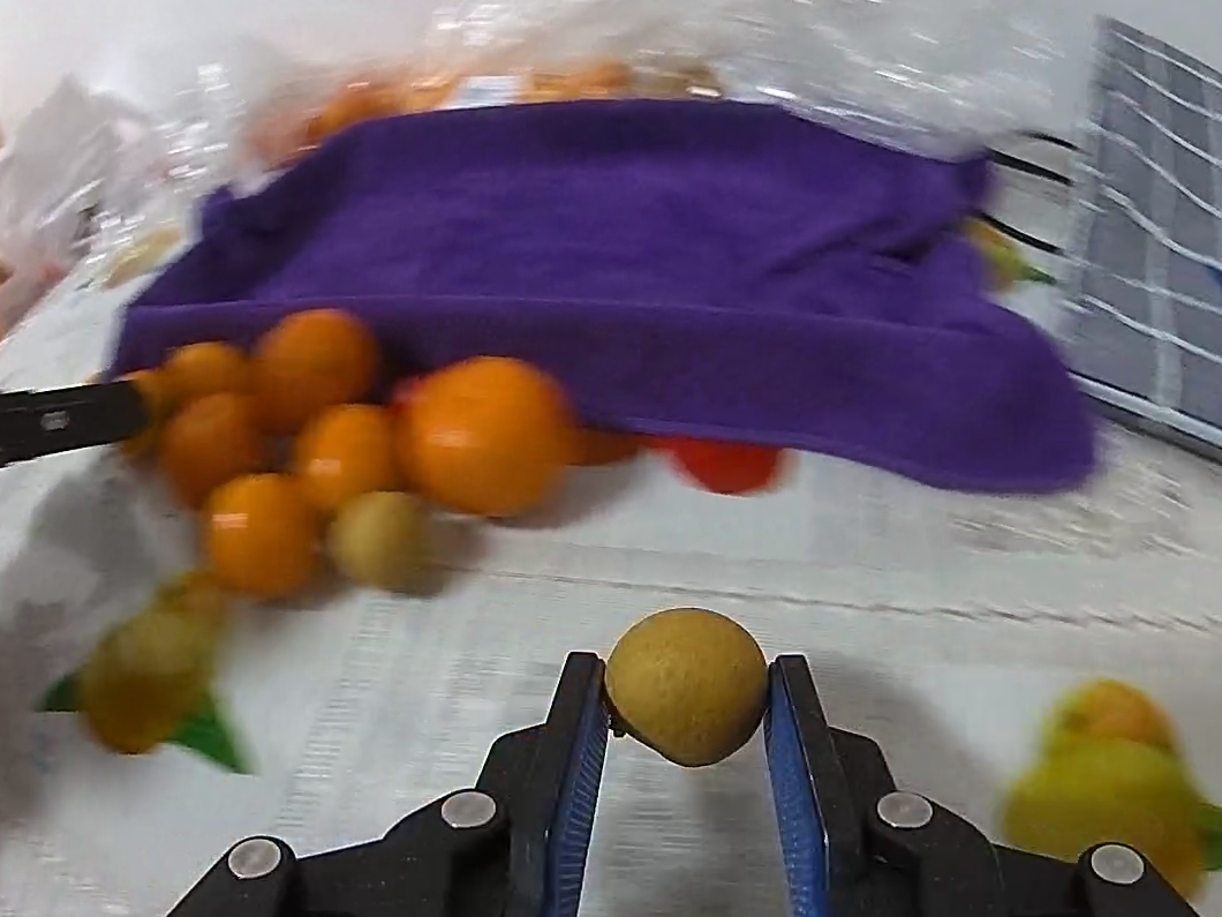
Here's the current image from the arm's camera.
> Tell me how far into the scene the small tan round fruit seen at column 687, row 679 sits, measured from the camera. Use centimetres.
about 10.6 cm
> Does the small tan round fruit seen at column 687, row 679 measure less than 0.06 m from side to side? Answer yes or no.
yes
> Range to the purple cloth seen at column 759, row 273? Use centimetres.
about 25.6 cm
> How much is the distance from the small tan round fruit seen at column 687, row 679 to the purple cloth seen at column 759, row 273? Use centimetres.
about 18.8 cm
